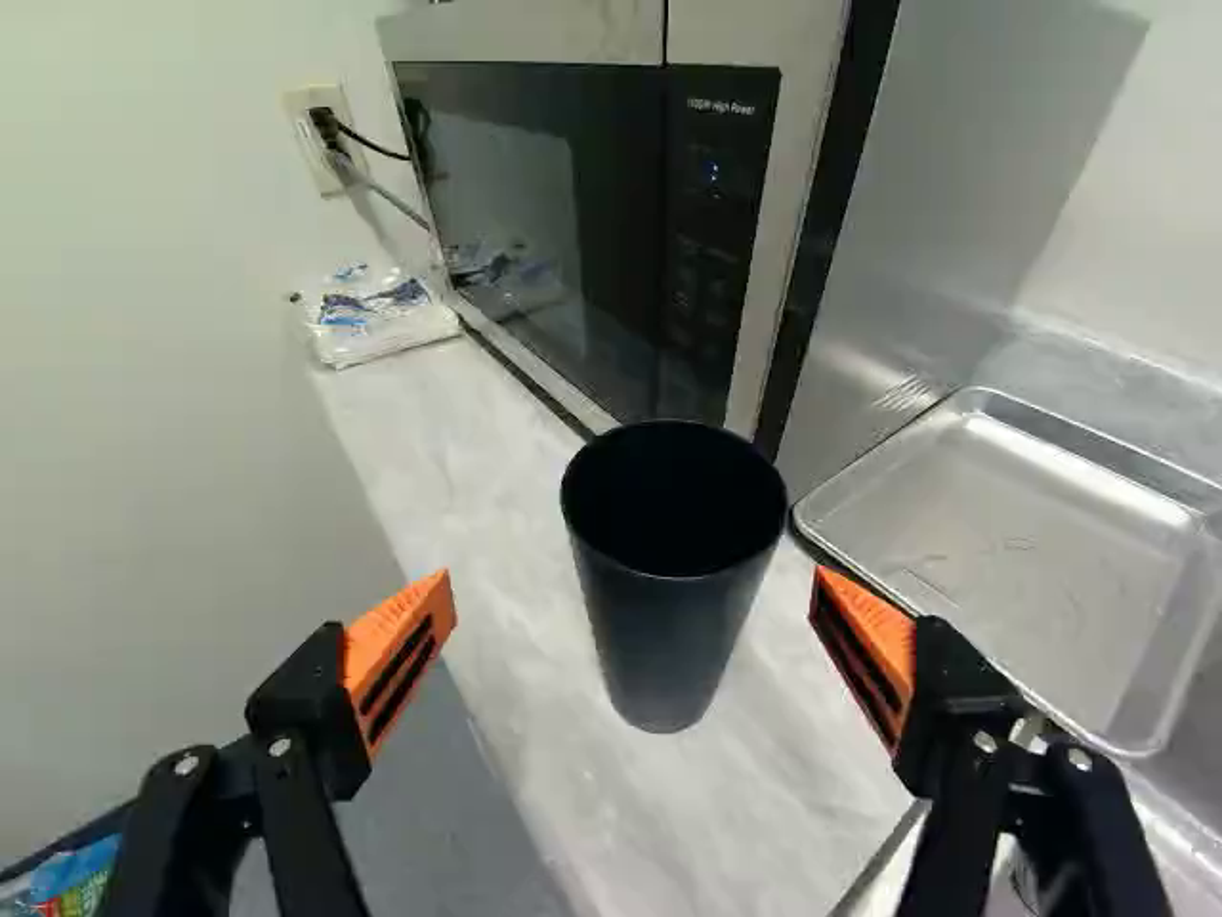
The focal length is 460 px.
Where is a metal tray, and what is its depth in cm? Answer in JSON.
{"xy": [999, 516], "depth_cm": 39.6}
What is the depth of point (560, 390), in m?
0.47
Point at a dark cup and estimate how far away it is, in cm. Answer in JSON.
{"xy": [673, 505], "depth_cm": 23.6}
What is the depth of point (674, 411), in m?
0.31
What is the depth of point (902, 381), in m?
0.36
